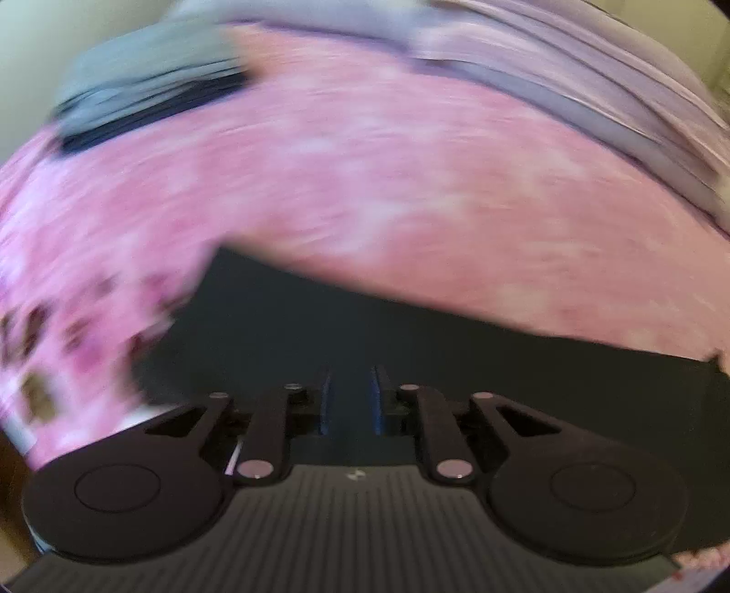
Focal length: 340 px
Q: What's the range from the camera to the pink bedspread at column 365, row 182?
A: roughly 0.327 m
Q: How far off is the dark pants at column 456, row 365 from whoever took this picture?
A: roughly 0.226 m
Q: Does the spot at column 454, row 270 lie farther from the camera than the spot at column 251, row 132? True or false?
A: false
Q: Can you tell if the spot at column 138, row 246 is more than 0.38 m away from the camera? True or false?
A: false
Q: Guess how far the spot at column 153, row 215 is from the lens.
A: roughly 0.271 m
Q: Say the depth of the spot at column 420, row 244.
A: roughly 0.295 m
